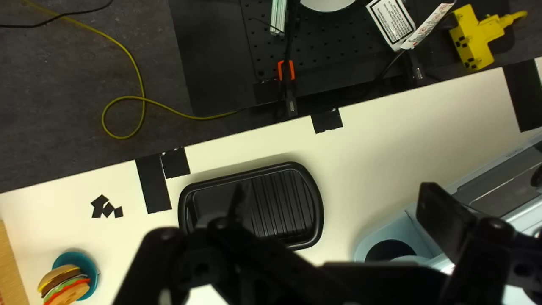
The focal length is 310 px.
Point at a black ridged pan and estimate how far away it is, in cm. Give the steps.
Location: (319, 199)
Opposite edges: (183, 188), (323, 210)
Size in the image = sqrt((323 - 183)**2 + (210 - 188)**2) = 142 px
Physical size ~ 26.0 cm
Depth = focal length * physical size / size in the image = 310 * 26.0 / 142 = 56.8 cm
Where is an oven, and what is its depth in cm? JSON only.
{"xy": [398, 230], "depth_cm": 53.8}
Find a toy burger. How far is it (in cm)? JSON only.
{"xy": [64, 286], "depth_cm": 58.1}
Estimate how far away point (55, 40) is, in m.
1.492
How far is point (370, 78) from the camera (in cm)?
64.4
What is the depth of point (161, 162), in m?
0.609
